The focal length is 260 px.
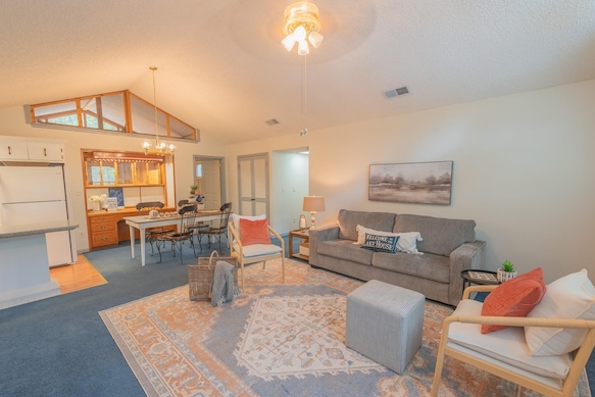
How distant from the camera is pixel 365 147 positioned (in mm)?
4302

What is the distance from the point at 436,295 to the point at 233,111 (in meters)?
4.33

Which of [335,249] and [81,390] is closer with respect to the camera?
[81,390]

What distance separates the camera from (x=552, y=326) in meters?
1.29

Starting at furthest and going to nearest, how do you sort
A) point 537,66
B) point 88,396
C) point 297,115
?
point 297,115
point 537,66
point 88,396

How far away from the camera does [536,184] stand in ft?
9.72

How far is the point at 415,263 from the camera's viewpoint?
294cm

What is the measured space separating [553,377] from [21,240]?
4.73 m

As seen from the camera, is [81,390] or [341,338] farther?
[341,338]

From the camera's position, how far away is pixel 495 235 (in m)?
3.25

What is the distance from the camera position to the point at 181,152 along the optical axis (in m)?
6.11

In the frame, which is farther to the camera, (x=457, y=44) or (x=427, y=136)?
(x=427, y=136)

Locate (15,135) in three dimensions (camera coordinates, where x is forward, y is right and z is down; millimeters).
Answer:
(4151, -4557, -1019)

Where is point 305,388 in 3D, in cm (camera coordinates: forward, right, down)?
(169, 5, 124)

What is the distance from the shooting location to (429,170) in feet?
12.0

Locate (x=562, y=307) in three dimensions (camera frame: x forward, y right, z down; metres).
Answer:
(1.35, 1.34, 0.56)

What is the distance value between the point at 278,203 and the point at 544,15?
16.2ft

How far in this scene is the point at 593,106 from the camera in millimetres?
2672

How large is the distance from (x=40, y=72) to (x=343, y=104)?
3.79m

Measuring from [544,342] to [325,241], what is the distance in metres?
2.70

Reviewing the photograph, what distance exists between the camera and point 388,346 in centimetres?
187

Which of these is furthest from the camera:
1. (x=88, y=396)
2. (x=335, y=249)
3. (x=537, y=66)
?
(x=335, y=249)

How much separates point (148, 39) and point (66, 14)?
0.91 meters
